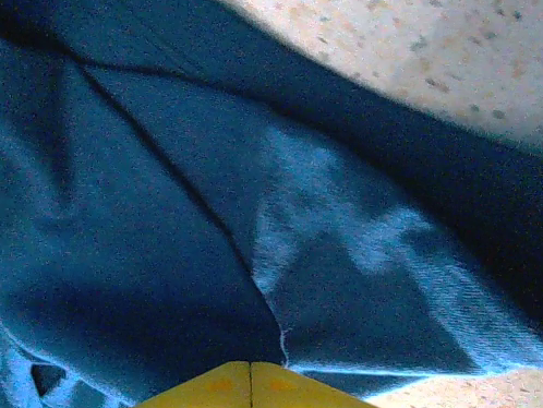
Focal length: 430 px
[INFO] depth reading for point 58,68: 0.149 meters
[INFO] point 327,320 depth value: 0.138 meters
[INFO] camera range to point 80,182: 0.161 meters
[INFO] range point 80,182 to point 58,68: 0.042 meters
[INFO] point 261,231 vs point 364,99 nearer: point 364,99
